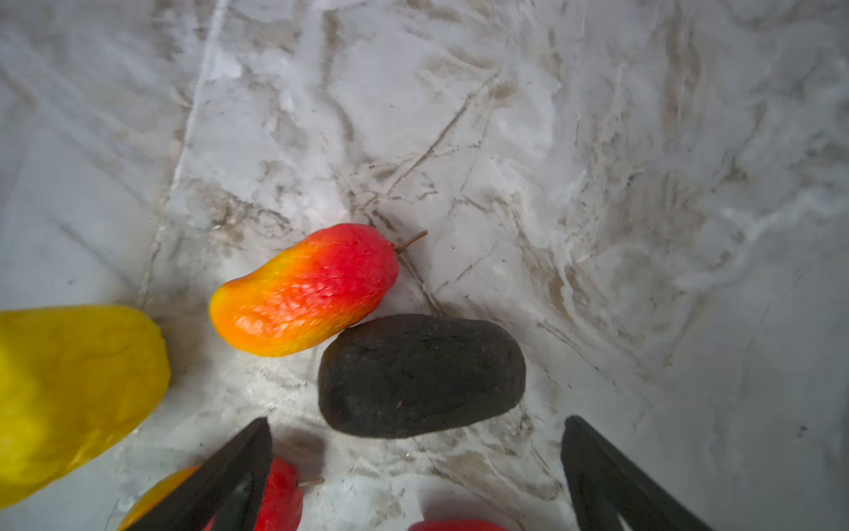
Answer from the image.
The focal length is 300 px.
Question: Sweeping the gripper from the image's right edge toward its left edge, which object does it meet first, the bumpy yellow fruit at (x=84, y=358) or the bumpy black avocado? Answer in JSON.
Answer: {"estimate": "the bumpy black avocado"}

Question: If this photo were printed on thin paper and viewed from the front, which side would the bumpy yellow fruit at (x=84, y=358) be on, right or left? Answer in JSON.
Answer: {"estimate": "left"}

